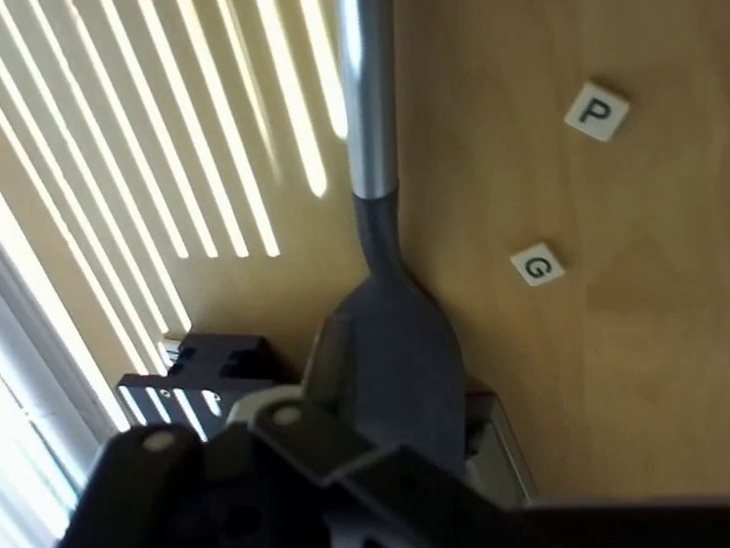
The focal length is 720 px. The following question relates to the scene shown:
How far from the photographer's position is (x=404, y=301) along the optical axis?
345mm

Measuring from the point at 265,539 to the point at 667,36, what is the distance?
0.218 metres

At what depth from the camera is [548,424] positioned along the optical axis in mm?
388

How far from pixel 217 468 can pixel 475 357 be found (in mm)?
273

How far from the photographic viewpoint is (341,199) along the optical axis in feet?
1.106

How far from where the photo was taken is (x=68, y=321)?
1.517 feet

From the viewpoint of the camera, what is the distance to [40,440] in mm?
507

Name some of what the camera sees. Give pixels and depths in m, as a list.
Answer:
- table (668, 11): 0.241 m

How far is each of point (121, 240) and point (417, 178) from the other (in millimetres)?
179

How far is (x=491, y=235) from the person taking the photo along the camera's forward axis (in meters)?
0.323

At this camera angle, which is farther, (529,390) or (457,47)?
(529,390)

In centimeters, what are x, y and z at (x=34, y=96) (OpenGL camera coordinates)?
(-15.8, 8.6, -35.7)

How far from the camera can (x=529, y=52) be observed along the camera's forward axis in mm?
265

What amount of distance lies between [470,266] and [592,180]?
0.073 metres

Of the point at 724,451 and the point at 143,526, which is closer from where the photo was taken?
the point at 143,526

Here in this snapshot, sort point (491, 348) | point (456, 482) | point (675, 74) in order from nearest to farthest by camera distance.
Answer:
point (456, 482) < point (675, 74) < point (491, 348)

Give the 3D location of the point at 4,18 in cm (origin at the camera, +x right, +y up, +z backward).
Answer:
(-16.1, 11.5, -33.3)

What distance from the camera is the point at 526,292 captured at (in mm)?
336
